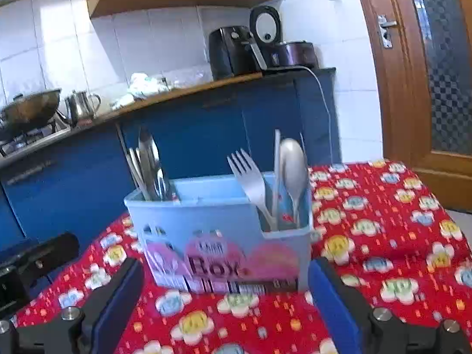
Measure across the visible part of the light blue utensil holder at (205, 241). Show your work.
Real size ≈ 12.7 cm
Opposite edges: (218, 176), (218, 292)
Apparent size = 292 − 176 = 116 px
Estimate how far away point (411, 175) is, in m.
0.397
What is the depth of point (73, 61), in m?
0.971
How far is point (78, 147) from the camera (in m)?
0.644
